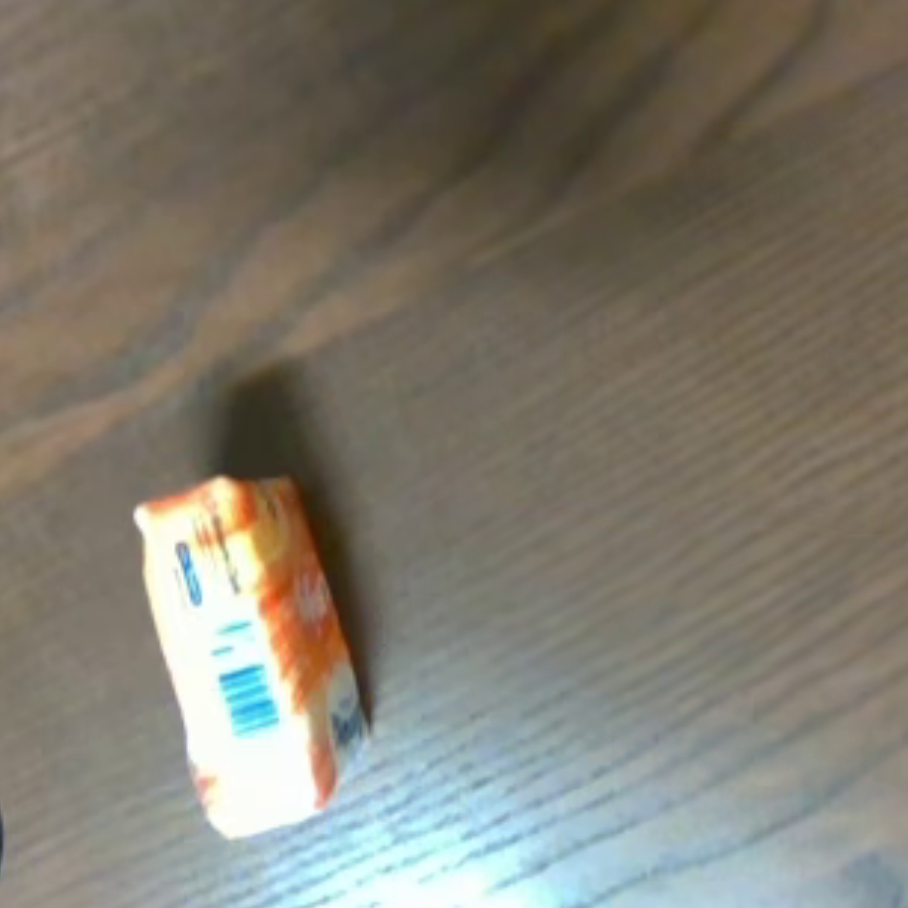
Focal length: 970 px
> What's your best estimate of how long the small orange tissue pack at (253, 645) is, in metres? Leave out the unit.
0.074
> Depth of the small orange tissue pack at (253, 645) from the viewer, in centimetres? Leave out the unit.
20.5
